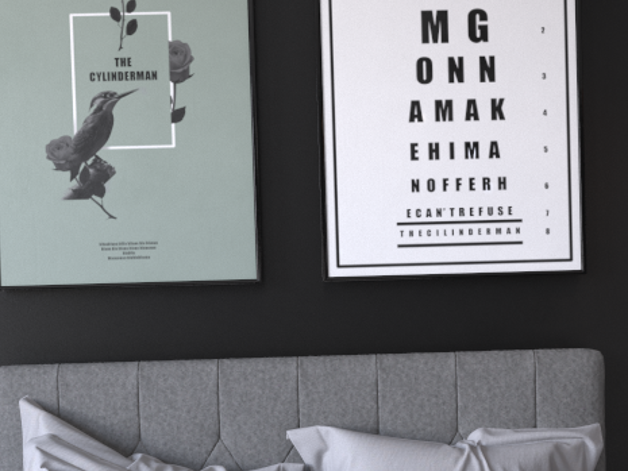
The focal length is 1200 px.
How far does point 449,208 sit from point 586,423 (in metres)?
0.75

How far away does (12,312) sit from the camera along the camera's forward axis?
364cm

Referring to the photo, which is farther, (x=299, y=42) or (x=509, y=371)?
(x=299, y=42)

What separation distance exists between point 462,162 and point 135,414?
1214 millimetres

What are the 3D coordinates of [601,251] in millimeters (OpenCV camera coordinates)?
(873, 48, 3613)

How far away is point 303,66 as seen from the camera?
12.0 feet

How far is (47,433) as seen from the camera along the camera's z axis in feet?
10.8

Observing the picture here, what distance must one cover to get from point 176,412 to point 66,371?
1.11 ft

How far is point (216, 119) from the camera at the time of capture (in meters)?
3.62

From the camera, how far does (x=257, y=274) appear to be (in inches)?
141

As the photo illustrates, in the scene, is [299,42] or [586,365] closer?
[586,365]

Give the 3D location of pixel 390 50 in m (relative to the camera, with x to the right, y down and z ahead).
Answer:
(0.23, -0.54, 3.62)

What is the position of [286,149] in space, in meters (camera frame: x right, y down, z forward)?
(-0.08, -0.26, 3.66)

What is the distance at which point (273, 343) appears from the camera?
3.62 metres

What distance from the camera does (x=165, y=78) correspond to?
11.9 ft

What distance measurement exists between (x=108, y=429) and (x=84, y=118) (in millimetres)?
924

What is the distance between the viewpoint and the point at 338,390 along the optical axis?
3437 mm

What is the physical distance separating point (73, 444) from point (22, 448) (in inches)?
9.3

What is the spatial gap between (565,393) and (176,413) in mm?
1127

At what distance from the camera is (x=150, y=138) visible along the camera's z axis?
3.62 m
